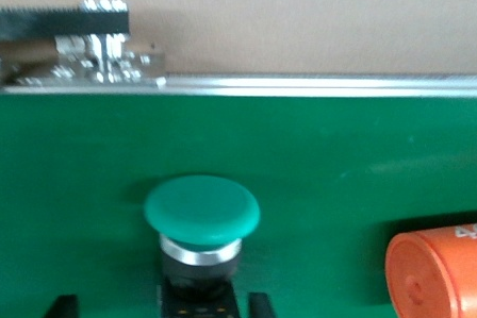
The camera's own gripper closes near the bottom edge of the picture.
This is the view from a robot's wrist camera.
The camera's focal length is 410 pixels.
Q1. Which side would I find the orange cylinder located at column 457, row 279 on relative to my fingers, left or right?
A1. Pretty sure it's right.

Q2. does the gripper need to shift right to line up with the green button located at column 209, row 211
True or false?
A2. True.

